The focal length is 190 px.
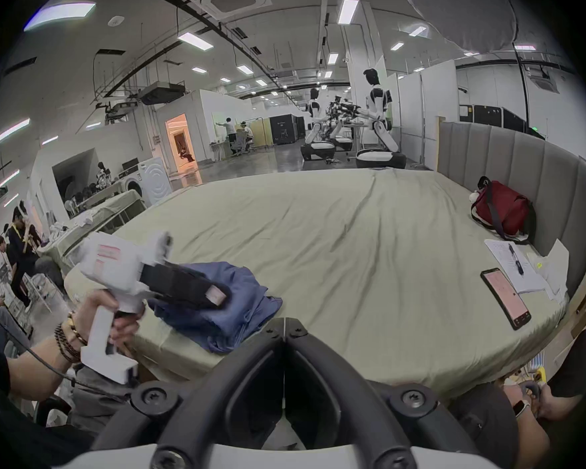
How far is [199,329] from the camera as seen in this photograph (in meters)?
0.248

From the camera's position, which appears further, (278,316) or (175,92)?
(175,92)

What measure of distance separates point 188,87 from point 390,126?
7587 mm

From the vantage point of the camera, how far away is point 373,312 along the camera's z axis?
0.908 ft

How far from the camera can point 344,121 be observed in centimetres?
414.8

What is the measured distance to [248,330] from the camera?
247mm

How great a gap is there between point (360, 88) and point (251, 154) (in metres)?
4.237

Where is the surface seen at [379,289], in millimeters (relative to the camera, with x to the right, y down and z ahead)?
(160, 99, 316)

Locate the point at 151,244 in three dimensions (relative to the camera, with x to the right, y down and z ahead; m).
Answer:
(-0.193, 0.013, 0.212)

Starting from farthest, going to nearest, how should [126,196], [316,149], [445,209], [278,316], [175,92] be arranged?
[175,92] > [316,149] > [126,196] > [445,209] > [278,316]

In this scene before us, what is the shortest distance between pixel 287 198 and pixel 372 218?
349 mm

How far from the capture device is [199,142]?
20.287ft

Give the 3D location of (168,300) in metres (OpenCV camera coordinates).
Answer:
(-0.167, 0.088, 0.208)

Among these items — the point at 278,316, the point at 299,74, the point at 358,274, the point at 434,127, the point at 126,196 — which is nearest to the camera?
the point at 278,316

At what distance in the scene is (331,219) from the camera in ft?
1.824

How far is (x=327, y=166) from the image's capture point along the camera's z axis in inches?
128.26

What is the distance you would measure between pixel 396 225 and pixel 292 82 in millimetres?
8845

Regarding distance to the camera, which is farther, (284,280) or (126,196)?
(126,196)

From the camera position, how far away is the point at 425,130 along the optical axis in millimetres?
2375

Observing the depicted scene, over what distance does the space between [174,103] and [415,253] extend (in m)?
8.674

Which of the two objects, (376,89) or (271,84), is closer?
(376,89)

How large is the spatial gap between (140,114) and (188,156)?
2.922 m

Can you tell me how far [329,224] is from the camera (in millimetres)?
534
